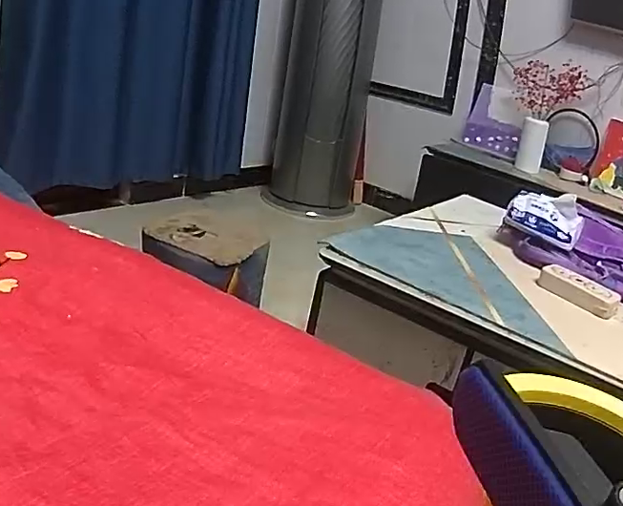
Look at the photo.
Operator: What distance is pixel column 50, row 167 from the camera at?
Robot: Depth: 192.3 cm.
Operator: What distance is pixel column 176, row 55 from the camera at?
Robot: Depth: 213.9 cm.
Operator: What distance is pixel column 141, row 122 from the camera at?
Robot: Depth: 213.0 cm.
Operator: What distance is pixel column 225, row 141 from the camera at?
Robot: Depth: 244.8 cm.
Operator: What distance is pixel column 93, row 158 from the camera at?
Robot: Depth: 203.1 cm.
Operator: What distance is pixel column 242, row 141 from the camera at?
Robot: Depth: 257.3 cm.
